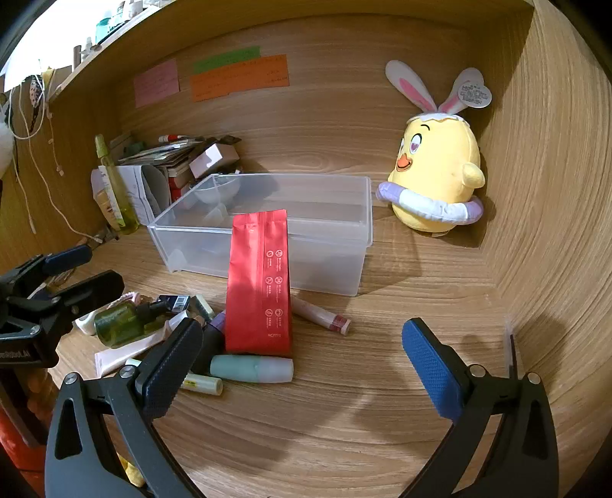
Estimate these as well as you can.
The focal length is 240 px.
The distance between the lens and the point at (280,389) is 17cm.
The distance between the lens and the point at (370,451) is 12cm.
The distance between the lens and the point at (219,416) is 15cm.
The distance between the lens and the point at (451,147) is 22cm.
The distance between the lens and the point at (137,169) is 32cm.
